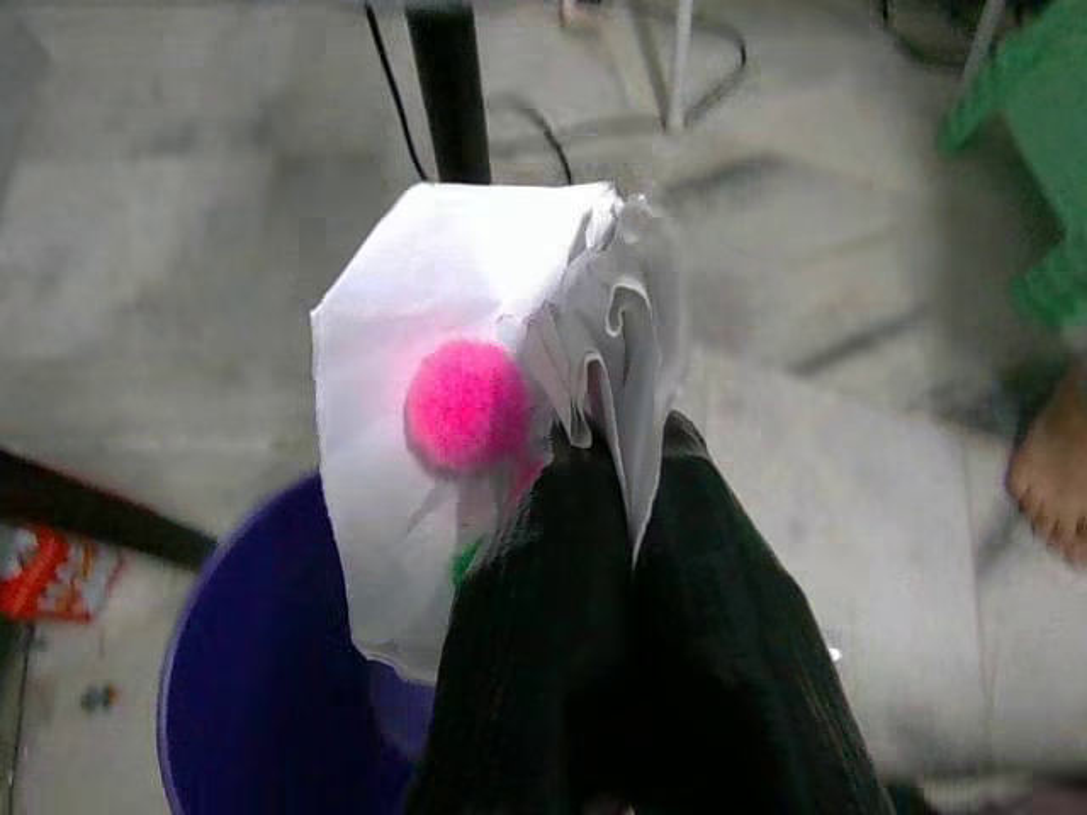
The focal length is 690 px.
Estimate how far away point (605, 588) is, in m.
0.060
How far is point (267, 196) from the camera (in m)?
0.861
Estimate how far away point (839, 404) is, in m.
0.780
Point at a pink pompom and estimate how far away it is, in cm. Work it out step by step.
Position in the image: (466, 408)
Edge pixels: (467, 342), (467, 469)
Apparent size = 469 − 342 = 127 px
True size ≈ 2.0 cm
Distance from the camera = focal length × true size / apparent size = 690 × 2.0 / 127 = 10.9 cm
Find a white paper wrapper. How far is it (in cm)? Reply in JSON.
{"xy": [561, 275], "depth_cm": 11.4}
